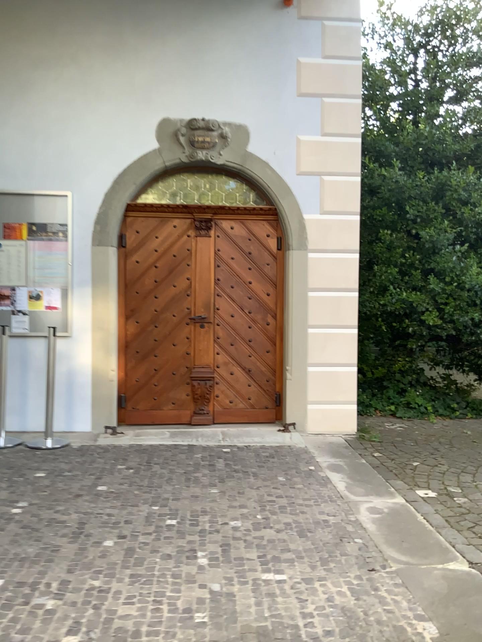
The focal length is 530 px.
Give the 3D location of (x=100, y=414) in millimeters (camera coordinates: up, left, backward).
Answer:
(-915, 1277, -4887)

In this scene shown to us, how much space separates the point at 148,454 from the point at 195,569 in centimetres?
188

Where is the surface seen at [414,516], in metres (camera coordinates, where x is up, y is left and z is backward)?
(-1.23, -1.05, -3.23)

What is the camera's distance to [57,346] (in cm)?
466

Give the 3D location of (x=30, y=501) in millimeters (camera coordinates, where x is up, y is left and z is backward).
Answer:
(-1139, 1272, -3238)

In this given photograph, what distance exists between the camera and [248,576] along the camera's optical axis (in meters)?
2.45

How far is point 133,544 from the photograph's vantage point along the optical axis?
2732mm

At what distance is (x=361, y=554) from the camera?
273cm

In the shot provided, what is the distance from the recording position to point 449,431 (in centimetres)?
481

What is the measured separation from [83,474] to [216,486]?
0.95m

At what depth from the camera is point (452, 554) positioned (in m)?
2.77

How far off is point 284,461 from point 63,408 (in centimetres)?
198

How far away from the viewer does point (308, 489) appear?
3633 millimetres

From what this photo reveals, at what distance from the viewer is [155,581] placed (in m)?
2.38

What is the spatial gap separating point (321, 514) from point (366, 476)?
83cm

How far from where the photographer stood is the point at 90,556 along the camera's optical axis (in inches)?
102
